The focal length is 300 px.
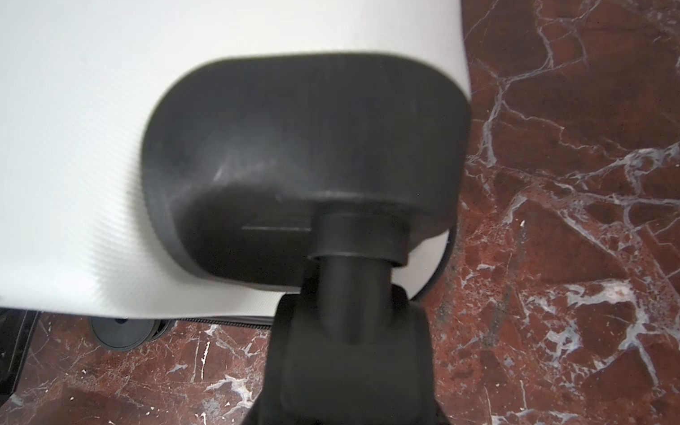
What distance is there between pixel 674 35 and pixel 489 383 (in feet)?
1.112

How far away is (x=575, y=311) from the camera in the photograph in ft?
0.817

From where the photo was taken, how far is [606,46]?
29.1 cm

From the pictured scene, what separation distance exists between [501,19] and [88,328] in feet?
1.681

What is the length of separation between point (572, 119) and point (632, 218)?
0.095 m

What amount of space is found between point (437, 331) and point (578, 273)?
12.7 cm

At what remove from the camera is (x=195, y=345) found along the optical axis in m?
0.288

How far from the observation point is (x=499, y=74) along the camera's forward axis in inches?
11.84

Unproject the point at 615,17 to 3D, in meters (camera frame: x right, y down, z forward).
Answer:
(0.261, -0.172, 0.295)

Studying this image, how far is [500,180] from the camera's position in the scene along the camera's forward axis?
280mm

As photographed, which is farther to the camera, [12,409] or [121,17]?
[12,409]

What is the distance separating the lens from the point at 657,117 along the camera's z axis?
272 mm

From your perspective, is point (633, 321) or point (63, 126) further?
point (633, 321)

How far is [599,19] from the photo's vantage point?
0.297 metres

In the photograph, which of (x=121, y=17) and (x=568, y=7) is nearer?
(x=121, y=17)

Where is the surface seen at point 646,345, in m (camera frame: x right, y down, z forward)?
(0.244, 0.100, 0.237)

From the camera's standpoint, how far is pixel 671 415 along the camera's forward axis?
22.6cm
